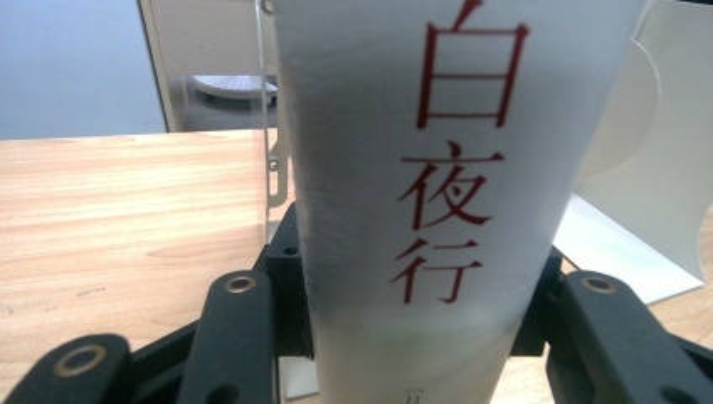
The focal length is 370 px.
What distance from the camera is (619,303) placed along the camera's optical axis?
0.211 ft

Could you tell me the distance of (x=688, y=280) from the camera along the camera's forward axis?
0.274 meters

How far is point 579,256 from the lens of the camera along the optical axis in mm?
284

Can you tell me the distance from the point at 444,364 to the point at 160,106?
1485 mm

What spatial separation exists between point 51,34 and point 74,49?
0.200 feet

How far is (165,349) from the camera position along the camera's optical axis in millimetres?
65

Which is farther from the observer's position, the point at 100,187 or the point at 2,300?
the point at 100,187

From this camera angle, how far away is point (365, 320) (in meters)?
0.061

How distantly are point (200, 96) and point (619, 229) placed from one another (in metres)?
1.984

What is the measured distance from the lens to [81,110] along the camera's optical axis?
47.82 inches

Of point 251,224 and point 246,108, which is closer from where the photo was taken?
point 251,224

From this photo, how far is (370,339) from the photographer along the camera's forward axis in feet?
0.207

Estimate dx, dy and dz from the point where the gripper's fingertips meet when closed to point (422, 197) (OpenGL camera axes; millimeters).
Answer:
(-1, 8, 65)

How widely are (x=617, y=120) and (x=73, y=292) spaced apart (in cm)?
34.1

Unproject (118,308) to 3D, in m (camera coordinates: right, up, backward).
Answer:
(-0.135, -0.061, -0.206)

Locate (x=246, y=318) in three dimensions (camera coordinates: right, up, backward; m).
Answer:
(-0.019, -0.020, -0.062)

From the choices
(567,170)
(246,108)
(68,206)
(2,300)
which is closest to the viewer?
(567,170)

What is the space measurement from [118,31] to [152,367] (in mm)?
1391

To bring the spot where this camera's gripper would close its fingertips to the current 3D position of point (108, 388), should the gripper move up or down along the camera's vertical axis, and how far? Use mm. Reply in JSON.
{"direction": "down", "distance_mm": 19}

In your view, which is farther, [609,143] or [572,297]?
[609,143]

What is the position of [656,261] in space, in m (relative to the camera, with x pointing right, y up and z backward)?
(0.239, -0.047, -0.288)

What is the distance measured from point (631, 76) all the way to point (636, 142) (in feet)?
0.125

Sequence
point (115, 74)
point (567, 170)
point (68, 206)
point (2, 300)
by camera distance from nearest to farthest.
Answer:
point (567, 170) → point (2, 300) → point (68, 206) → point (115, 74)

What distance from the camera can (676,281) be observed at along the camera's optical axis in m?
0.272

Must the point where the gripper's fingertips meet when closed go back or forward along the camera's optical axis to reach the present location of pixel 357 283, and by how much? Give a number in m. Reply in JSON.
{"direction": "back", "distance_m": 0.056}

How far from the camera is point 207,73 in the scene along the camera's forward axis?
1.313 meters

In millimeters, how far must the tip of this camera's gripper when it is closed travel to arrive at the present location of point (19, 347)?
202
